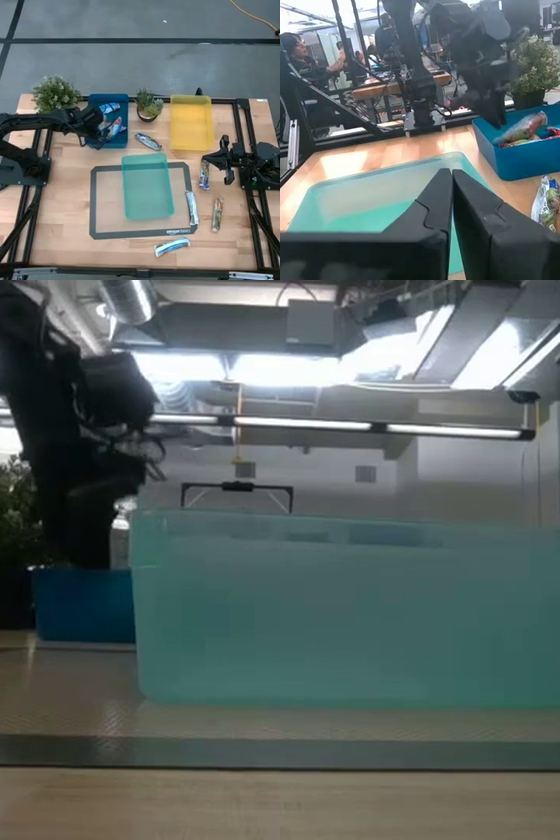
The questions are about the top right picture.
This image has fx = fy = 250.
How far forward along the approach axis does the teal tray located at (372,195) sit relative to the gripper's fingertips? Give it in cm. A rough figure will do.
Approximately 28 centimetres.
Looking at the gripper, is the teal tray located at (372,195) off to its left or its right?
Left, no doubt.
